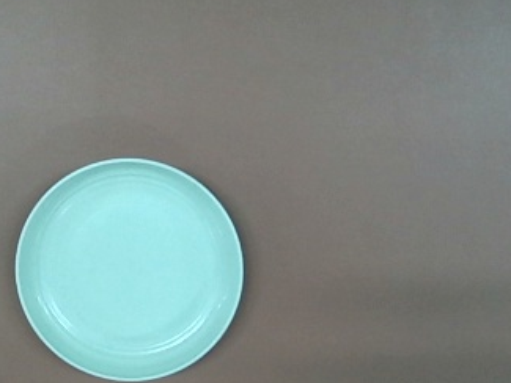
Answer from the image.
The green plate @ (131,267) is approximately 20.1 cm in width.
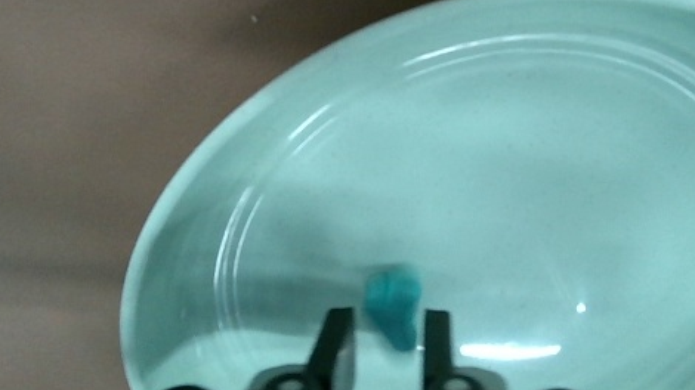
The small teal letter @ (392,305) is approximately 1.5 cm in width.
